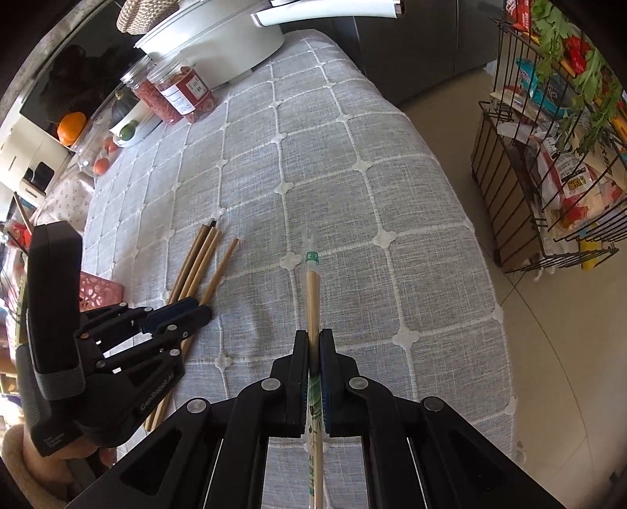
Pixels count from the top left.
Question: Which one's nearer, the spot at pixel column 506, row 296 or the spot at pixel column 230, row 414?
Answer: The spot at pixel column 230, row 414

Question: Give me the depth of the spot at pixel column 468, row 379. Roughly is fine.
Answer: About 12 cm

Question: How far is the spot at pixel column 506, row 296 away from the spot at pixel column 230, row 414? Roughly is fine.
Answer: About 54 cm

Question: How far is the spot at pixel column 279, row 393 from me, looking through this camera? Roughly is fine.
Answer: About 8 cm

Question: What distance separates the spot at pixel column 438, row 447 from the camera? Roughly is fine.
Answer: About 5 cm

